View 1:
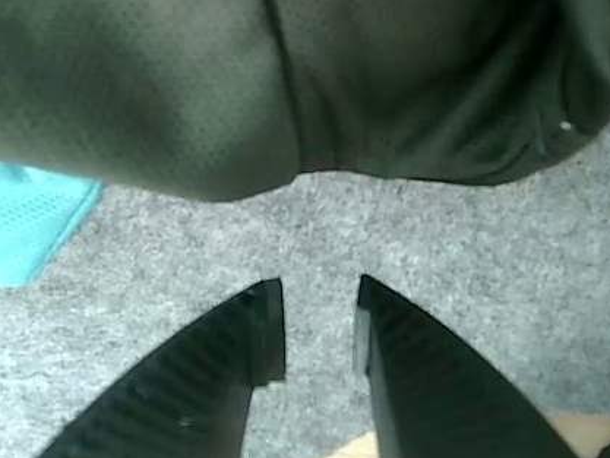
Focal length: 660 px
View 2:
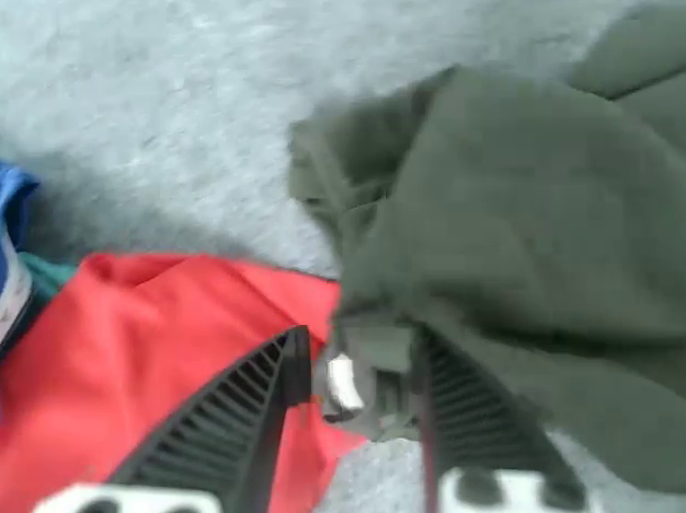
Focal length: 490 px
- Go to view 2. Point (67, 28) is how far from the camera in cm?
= 21.6
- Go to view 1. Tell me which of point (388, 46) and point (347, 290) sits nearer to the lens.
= point (388, 46)
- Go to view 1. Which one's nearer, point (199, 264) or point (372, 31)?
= point (372, 31)
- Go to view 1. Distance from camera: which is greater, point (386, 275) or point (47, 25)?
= point (386, 275)
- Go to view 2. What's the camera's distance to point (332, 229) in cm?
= 20.0
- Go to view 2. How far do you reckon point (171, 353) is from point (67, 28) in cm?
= 15.3
